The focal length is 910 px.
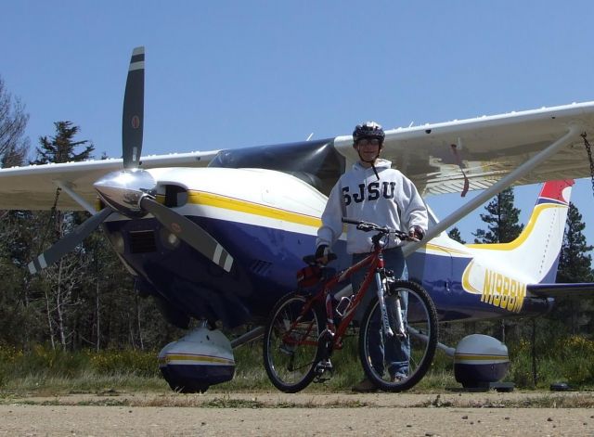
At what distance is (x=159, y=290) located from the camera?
26.0ft

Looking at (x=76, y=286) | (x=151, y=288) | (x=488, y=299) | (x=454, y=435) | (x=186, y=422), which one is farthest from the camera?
(x=76, y=286)

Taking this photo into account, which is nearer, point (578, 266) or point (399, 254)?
point (399, 254)

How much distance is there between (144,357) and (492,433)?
34.5 feet

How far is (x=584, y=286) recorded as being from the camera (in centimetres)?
1057

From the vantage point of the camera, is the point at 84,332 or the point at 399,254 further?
the point at 84,332

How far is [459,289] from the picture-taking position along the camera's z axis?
10375 millimetres

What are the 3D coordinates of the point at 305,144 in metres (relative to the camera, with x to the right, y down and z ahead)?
(0.09, -0.75, 9.22)

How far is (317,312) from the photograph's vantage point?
20.5 ft

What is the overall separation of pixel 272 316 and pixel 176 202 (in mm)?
1426

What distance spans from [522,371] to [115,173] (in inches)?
249

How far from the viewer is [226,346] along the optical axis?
8.43 meters

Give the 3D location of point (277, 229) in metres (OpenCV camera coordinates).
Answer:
(-0.17, 0.10, 8.01)

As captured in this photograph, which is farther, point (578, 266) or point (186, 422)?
point (578, 266)

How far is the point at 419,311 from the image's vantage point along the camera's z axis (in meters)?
5.79

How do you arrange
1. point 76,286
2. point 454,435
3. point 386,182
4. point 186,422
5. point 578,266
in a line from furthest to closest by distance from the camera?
point 578,266 → point 76,286 → point 386,182 → point 186,422 → point 454,435

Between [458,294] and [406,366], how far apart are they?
4.78 meters

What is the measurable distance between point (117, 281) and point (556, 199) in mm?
24945

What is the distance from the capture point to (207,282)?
7789 mm

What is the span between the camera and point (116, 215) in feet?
25.2

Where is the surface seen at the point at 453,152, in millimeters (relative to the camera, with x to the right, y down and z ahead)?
(1698, -715, 9930)

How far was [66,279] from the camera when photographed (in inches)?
1178

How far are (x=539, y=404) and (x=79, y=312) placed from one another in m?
30.4
